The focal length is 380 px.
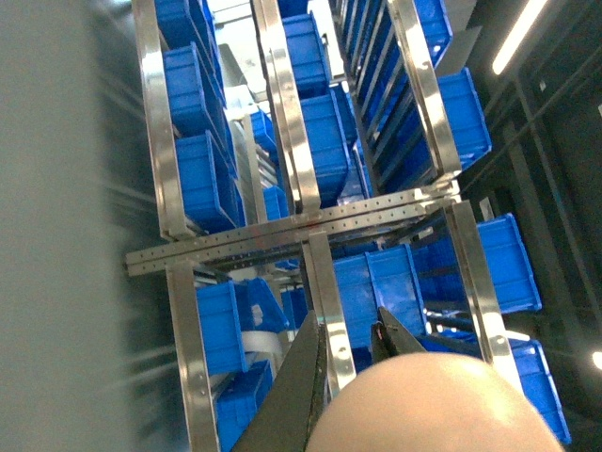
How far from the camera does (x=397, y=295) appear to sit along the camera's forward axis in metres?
1.470

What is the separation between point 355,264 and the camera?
1.467 meters

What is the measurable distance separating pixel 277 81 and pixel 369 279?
0.901m

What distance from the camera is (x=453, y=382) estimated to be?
65mm

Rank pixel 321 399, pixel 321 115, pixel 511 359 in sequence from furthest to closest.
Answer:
pixel 321 115 > pixel 511 359 > pixel 321 399

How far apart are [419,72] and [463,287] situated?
85.8 centimetres

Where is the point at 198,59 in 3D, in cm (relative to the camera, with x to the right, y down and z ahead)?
(-53.5, -83.4, 180.1)

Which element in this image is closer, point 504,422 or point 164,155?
point 504,422

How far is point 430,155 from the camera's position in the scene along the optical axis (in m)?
1.476

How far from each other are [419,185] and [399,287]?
19.06 inches

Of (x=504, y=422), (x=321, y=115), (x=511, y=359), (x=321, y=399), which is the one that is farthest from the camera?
(x=321, y=115)

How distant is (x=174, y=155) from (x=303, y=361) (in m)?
1.659

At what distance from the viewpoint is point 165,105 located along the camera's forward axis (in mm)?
1647

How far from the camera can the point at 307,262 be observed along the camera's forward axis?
1.461 metres

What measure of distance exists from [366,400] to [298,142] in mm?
1508

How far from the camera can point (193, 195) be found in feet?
5.228

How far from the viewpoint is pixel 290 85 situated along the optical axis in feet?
5.172

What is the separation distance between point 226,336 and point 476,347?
0.986 metres

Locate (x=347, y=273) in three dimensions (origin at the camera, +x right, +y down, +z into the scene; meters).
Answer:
(0.144, 0.151, 1.471)

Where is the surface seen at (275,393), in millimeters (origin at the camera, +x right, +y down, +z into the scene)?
(-7, 32, 76)

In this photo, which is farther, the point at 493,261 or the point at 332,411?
the point at 493,261

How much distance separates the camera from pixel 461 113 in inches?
60.23

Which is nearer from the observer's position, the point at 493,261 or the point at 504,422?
the point at 504,422
